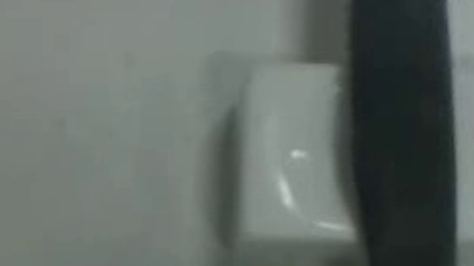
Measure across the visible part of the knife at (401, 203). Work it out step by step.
Real span ≈ 1.6 cm
Endpoints: (355, 205), (455, 202)
Apparent span = sqrt((455 - 355)^2 + (205 - 202)^2) = 100 px
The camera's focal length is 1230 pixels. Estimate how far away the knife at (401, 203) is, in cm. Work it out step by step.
Distance from the camera = focal length * real span / apparent span = 1230 * 1.6 / 100 = 19.7 cm
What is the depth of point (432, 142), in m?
0.196
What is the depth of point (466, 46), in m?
0.223
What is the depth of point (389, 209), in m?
0.195
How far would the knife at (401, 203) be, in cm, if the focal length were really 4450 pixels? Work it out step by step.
Distance from the camera = focal length * real span / apparent span = 4450 * 1.6 / 100 = 71.2 cm
